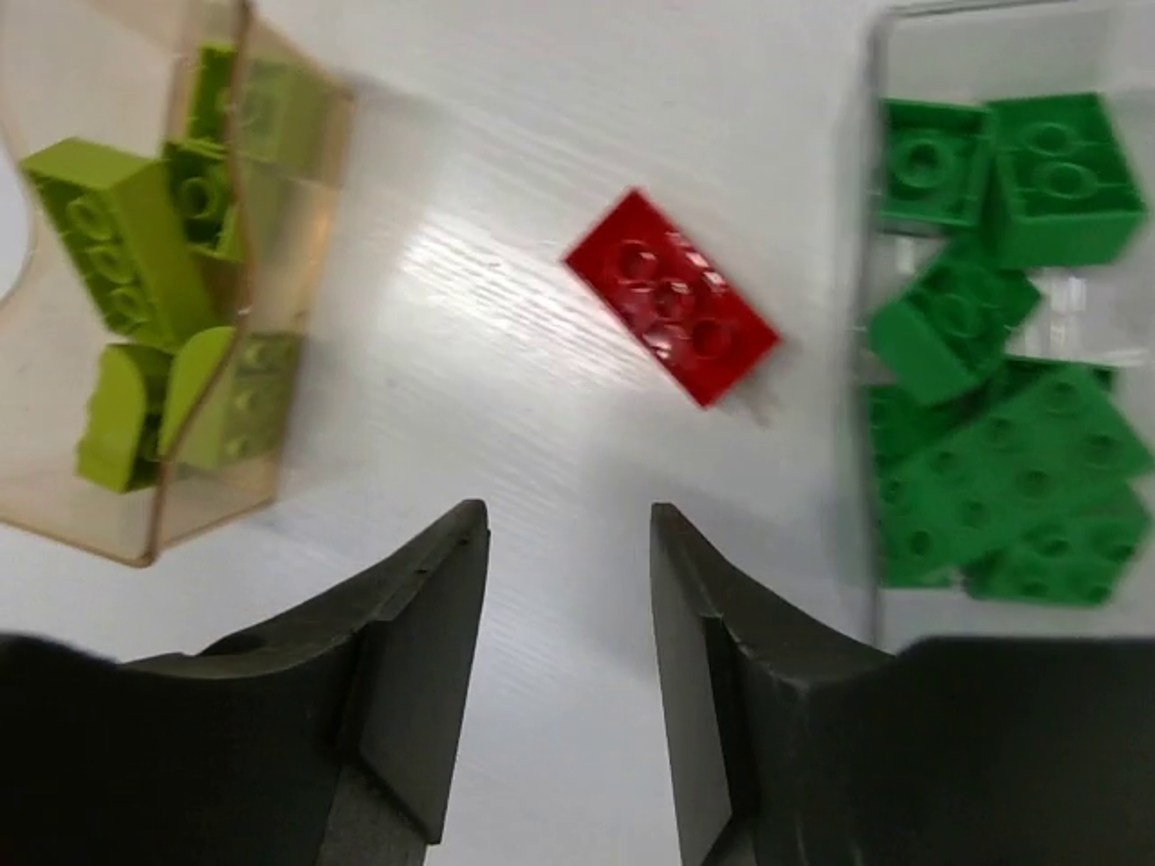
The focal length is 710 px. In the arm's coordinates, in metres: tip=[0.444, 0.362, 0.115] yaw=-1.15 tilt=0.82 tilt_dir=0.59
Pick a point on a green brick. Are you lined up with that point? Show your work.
Green brick: pixel (114, 217)
Going straight down, the gripper lands at: (627, 466)
Error right in the picture ≈ -0.148 m
Error up in the picture ≈ 0.078 m
Picture right, in the arm's axes = (cos(yaw), sin(yaw)) = (cos(-1.15), sin(-1.15)) = (0.408, -0.913)
Picture up, in the arm's axes = (-sin(yaw), cos(yaw)) = (0.913, 0.408)
Move = error right * picture right + error up * picture up = -0.148 * (0.408, -0.913) + 0.078 * (0.913, 0.408) = (0.011, 0.167) m
New position = tip + move = (0.444, 0.362) + (0.011, 0.167) = (0.455, 0.529) m
Distance to move = sqrt(0.011^2 + 0.167^2) = 0.167 m
Lined up (within 0.02 m)? 0.167 >= 0.02, so no
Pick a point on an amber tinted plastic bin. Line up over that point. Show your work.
Amber tinted plastic bin: pixel (101, 71)
Going straight down, the gripper lands at: (627, 466)
Error right in the picture ≈ -0.193 m
Error up in the picture ≈ 0.142 m
Picture right, in the arm's axes = (cos(yaw), sin(yaw)) = (cos(-1.15), sin(-1.15)) = (0.408, -0.913)
Picture up, in the arm's axes = (-sin(yaw), cos(yaw)) = (0.913, 0.408)
Move = error right * picture right + error up * picture up = -0.193 * (0.408, -0.913) + 0.142 * (0.913, 0.408) = (0.051, 0.234) m
New position = tip + move = (0.444, 0.362) + (0.051, 0.234) = (0.495, 0.596) m
Distance to move = sqrt(0.051^2 + 0.234^2) = 0.239 m
Lined up before the move (within 0.02 m)? 0.239 >= 0.02, so no
